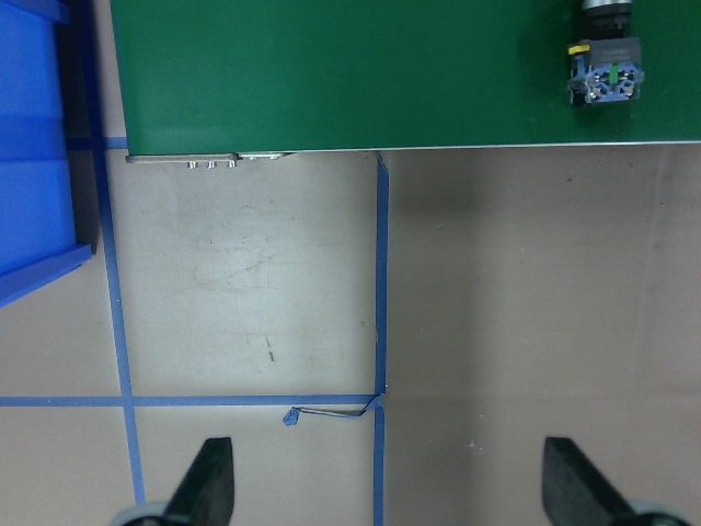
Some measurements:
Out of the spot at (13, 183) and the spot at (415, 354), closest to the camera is the spot at (13, 183).
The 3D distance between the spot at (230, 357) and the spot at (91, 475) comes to 19 cm.
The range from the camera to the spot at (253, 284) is 46 cm.
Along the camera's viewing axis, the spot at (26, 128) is 36 cm out.
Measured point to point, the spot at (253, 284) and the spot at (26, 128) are 21 cm apart.
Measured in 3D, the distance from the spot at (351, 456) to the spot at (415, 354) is 12 cm.
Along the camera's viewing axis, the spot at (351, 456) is 50 cm out.
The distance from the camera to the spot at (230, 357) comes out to 47 cm.
